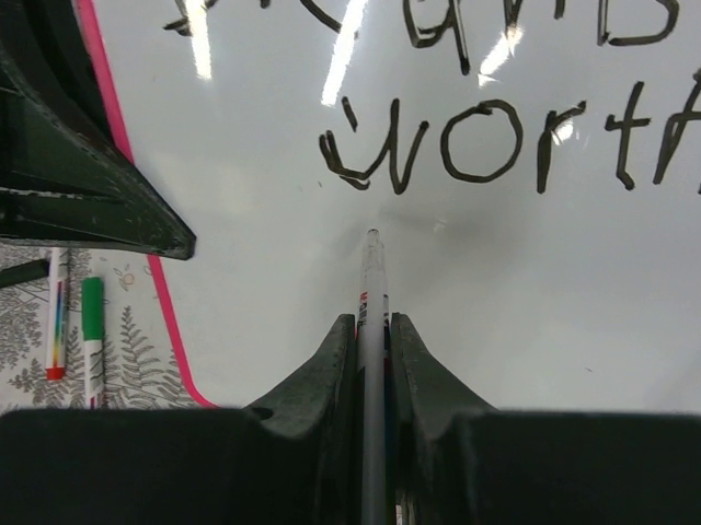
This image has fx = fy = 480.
Input: What's the distance from my viewpoint to the point at (576, 92)?
Output: 16.6 cm.
Input: Is it the case that the point at (480, 490) is closer to the camera than the point at (333, 210)? Reply YES or NO.
Output: YES.
Input: How far is the point at (333, 210) away from the point at (576, 92)?
Output: 10.4 cm.
